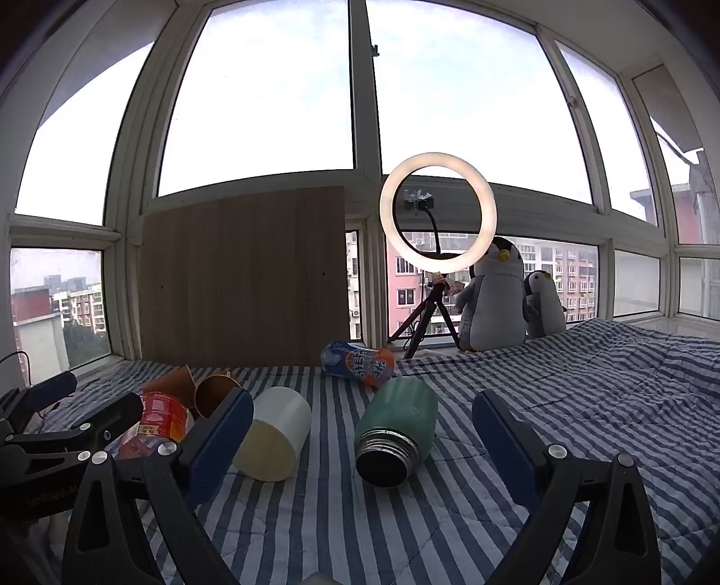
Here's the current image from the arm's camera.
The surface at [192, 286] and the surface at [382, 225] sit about 48.0 cm from each other.
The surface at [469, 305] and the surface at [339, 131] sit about 56.7 cm from each other.
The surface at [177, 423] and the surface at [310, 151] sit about 67.2 cm from each other.
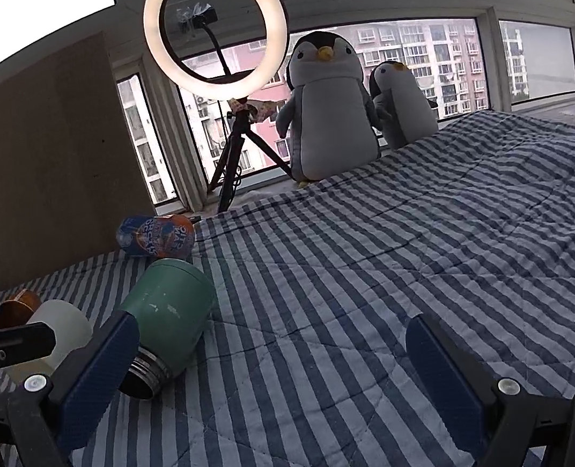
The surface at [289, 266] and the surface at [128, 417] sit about 23.5 cm from each other.
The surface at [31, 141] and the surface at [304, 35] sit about 57.8 cm from each other.
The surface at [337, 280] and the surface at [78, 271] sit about 44.3 cm from each other.
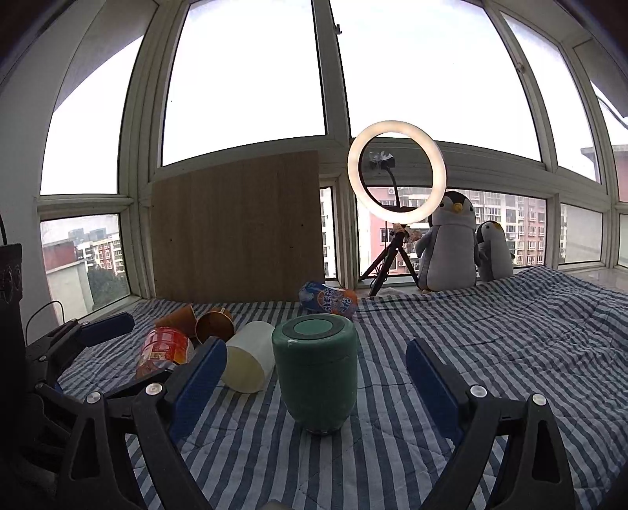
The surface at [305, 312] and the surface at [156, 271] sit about 52.2 cm from each other.
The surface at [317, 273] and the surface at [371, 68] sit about 70.8 cm from each other.
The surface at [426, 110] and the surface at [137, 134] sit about 102.7 cm from each other.
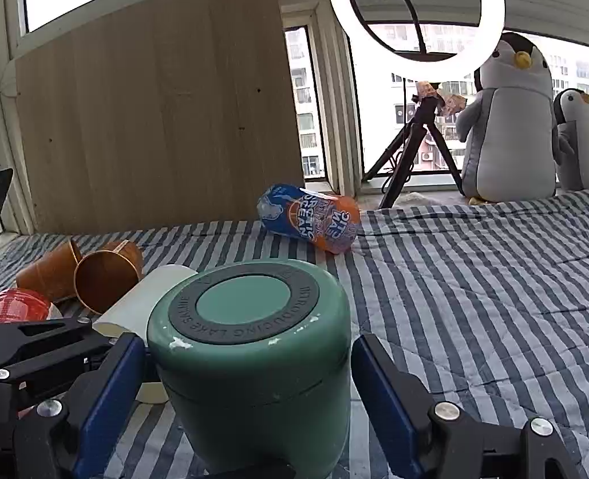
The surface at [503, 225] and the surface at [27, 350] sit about 50.9 cm from each other.
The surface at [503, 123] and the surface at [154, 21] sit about 58.4 cm from each other.
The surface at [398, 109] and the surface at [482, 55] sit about 23.8 cm from each other.
